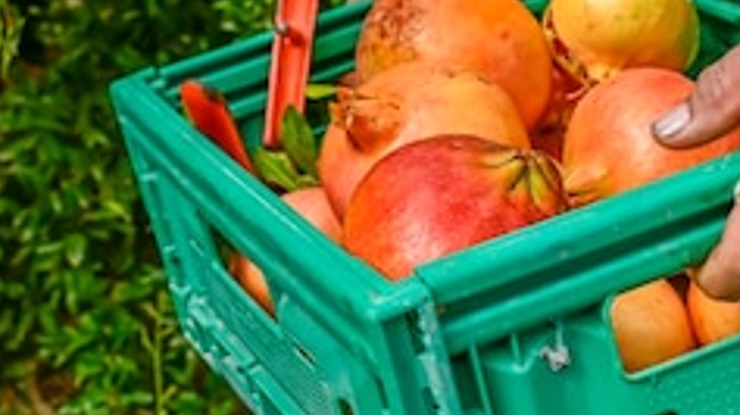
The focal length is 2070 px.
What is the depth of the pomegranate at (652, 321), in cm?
136.9
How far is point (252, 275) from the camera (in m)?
1.567
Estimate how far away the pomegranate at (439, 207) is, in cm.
139.8
